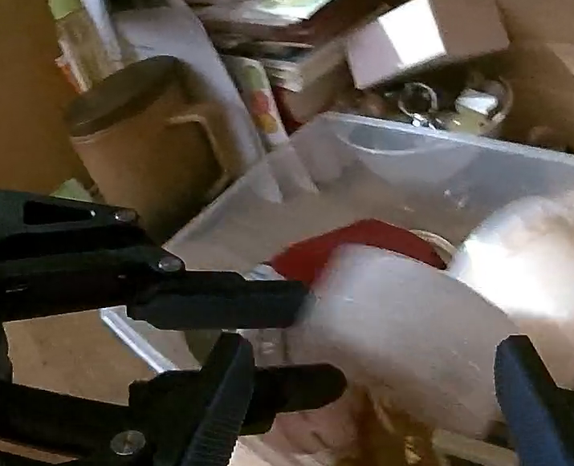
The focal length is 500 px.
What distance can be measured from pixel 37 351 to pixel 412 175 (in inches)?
11.17

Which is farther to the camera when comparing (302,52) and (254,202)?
(302,52)

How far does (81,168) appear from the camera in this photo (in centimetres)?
46.1

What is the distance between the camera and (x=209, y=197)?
34.5 centimetres

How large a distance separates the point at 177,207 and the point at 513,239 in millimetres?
234

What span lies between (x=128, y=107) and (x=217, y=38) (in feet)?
0.23

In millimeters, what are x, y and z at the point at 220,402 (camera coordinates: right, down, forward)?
(-14, 34, 97)

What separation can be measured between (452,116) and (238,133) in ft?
0.45

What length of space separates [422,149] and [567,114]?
11.8 centimetres

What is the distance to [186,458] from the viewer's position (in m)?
0.08

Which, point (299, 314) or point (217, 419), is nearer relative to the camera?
point (217, 419)

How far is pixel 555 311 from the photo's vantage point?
0.15 metres

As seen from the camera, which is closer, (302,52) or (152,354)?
(152,354)

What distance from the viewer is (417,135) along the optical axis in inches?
8.94

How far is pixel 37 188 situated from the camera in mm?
437

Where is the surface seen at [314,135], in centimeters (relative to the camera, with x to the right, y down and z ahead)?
(1.4, -5.2, 26.6)

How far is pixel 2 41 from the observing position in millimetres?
373

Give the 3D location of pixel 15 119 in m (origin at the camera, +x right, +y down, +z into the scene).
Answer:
(-0.254, -0.100, 0.404)

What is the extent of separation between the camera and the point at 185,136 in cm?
31.9

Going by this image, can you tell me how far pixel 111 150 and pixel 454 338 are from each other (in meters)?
0.24

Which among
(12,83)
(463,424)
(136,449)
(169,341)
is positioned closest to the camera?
(136,449)

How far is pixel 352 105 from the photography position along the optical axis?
0.974ft

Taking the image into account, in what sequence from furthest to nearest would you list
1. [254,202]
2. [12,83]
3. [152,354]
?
[12,83], [254,202], [152,354]
